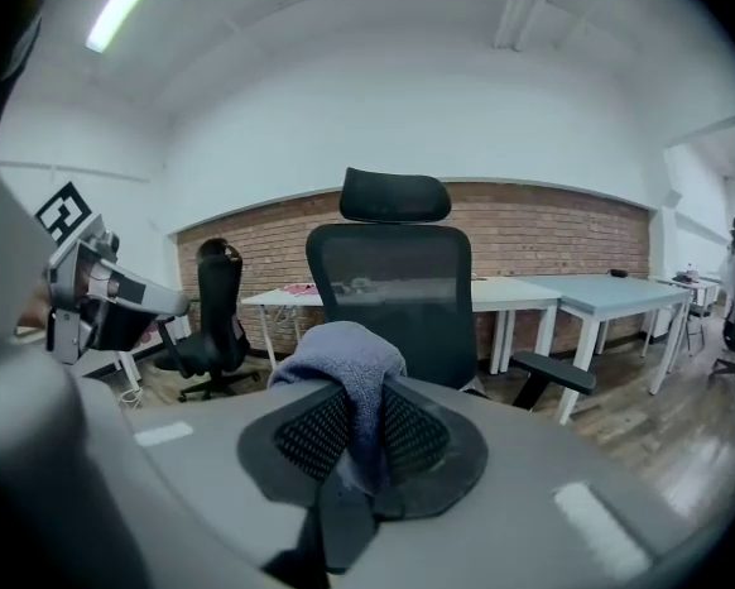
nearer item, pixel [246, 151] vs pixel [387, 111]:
Pixel [387, 111]
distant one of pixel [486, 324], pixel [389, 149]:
Pixel [486, 324]
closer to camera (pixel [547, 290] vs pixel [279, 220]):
Pixel [547, 290]
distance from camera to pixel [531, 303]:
66.5 centimetres
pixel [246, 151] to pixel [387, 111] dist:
114.6 centimetres
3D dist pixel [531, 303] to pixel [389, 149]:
117.4 centimetres
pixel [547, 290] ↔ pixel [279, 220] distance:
180.3 centimetres
